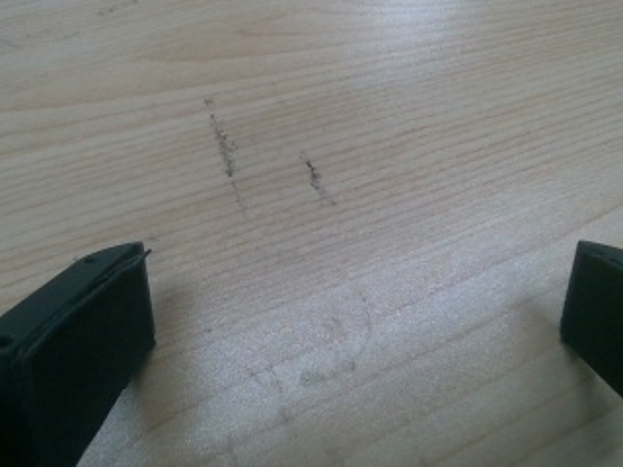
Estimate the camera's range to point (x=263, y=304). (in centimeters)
10.0 cm.
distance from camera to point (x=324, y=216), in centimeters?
11.1 cm.
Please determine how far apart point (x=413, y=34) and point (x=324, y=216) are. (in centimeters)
7.5 cm.
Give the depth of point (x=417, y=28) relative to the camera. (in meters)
0.141 m.
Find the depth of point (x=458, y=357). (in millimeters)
94 mm.
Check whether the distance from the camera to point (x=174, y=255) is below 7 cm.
No.
